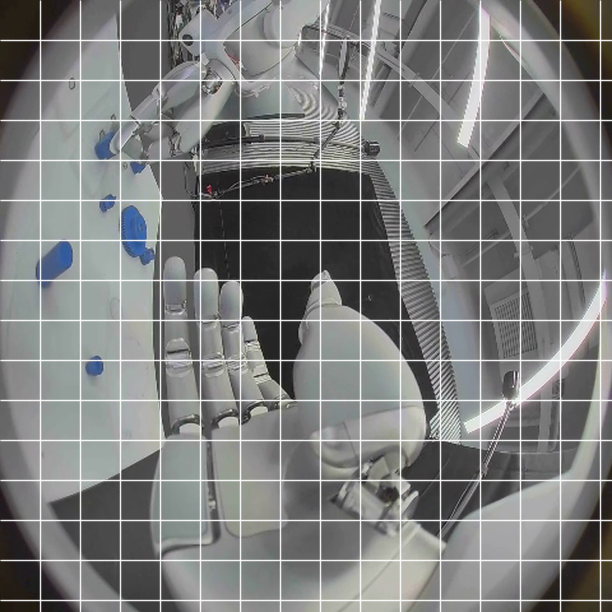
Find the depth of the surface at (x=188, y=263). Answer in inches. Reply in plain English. By my estimate, the surface at (x=188, y=263) is 18.6 inches from the camera.
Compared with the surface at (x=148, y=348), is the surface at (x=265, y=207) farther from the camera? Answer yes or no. Yes.
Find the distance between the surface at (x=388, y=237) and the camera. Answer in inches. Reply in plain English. Looking through the camera, the surface at (x=388, y=237) is about 51.8 inches away.
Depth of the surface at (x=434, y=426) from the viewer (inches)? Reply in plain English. The image puts the surface at (x=434, y=426) at a depth of 41.2 inches.
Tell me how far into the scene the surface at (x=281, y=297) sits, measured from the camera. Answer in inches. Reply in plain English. Looking through the camera, the surface at (x=281, y=297) is about 36.0 inches away.
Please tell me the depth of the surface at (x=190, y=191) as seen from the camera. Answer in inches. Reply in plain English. Measured from the camera, the surface at (x=190, y=191) is 20.7 inches away.
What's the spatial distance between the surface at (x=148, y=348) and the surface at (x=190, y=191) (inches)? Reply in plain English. The real-world distance between the surface at (x=148, y=348) and the surface at (x=190, y=191) is approximately 21.8 inches.
